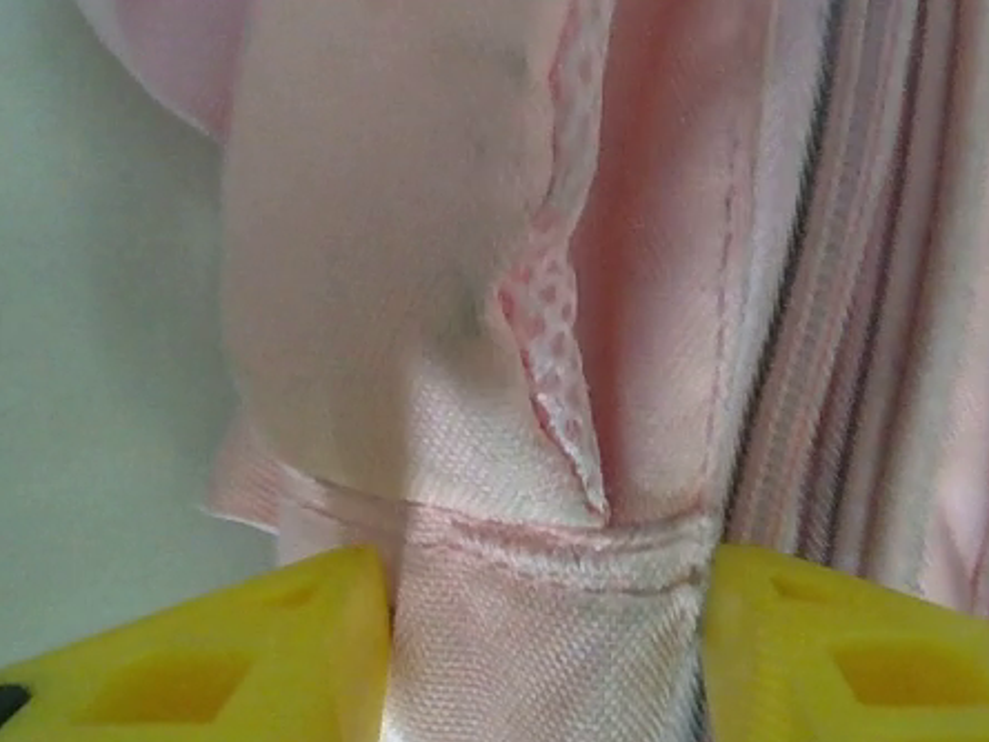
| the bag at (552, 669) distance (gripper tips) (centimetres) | 0.9 |
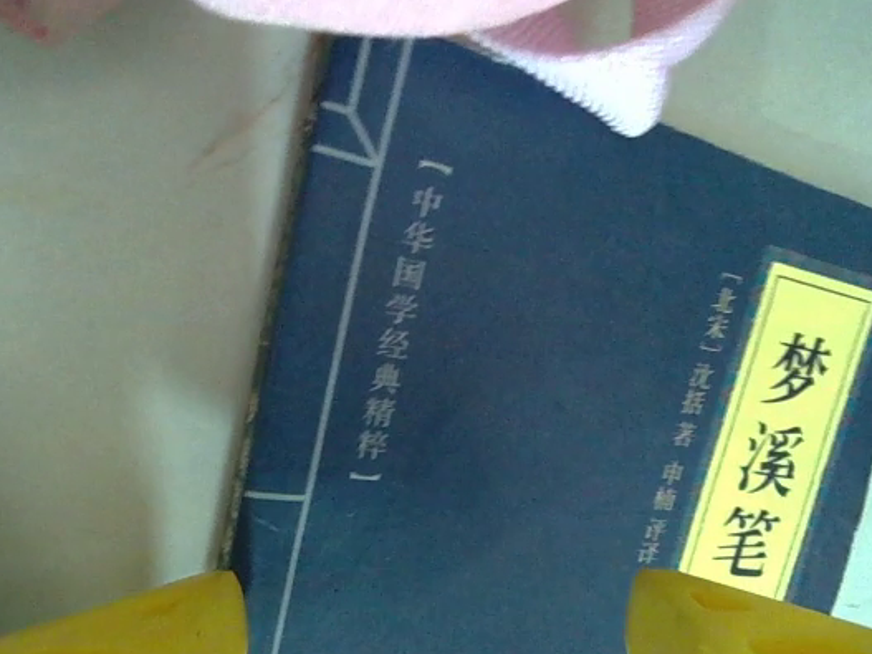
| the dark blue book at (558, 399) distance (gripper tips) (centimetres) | 3.9 |
